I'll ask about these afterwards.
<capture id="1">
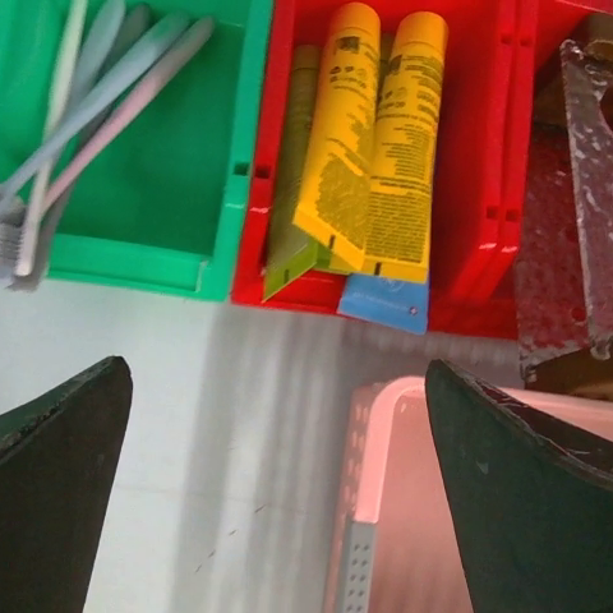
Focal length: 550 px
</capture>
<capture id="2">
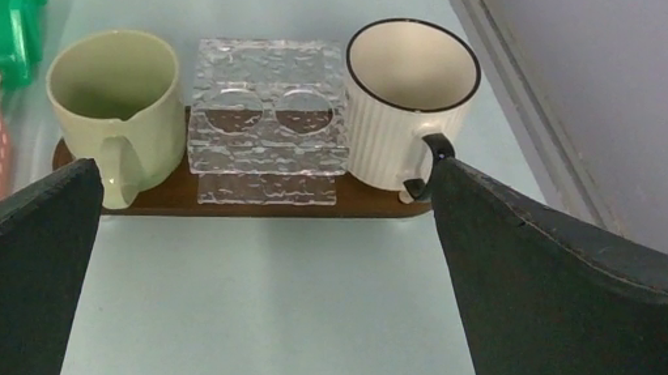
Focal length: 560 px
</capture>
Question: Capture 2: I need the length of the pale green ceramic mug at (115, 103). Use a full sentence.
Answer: Measured along its longest side, the pale green ceramic mug at (115, 103) is about 116 millimeters.

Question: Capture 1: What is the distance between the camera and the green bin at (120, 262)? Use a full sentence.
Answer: The photo places the green bin at (120, 262) at a depth of 272 millimeters.

